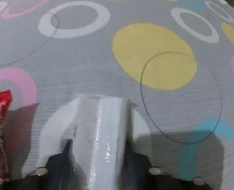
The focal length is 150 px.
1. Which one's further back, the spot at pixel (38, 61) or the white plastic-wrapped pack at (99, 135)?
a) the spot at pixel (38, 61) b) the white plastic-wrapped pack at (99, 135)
a
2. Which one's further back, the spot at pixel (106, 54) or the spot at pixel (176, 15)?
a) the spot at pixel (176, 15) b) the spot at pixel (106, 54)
a
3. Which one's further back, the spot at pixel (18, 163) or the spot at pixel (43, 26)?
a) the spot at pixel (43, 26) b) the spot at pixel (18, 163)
a
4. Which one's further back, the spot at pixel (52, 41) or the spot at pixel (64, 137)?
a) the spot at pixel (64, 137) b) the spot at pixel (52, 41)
b
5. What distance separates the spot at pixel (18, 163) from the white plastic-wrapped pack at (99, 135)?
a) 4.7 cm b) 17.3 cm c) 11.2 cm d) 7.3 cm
d
